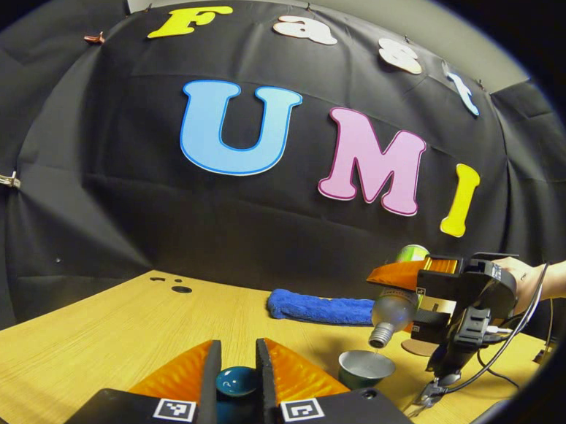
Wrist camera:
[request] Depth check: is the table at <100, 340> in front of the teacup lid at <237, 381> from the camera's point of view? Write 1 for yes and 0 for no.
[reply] 0
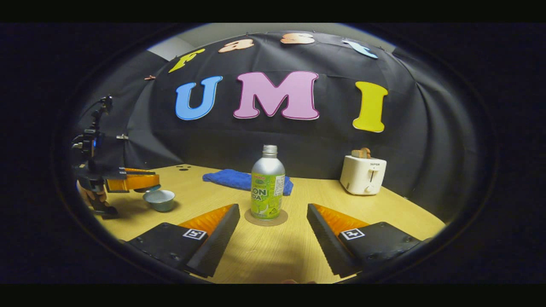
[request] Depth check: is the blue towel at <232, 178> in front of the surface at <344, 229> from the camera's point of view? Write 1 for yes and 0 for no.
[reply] 0
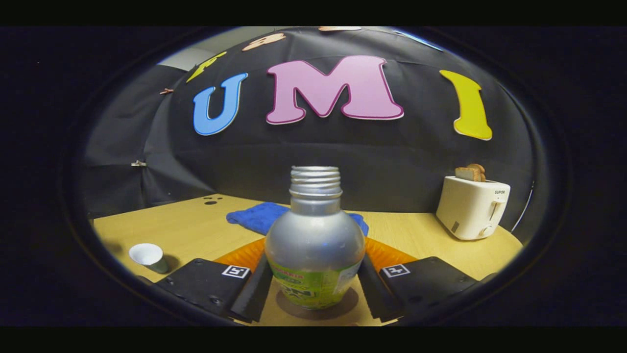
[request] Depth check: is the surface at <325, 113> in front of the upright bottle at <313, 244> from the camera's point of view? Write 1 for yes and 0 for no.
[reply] 0
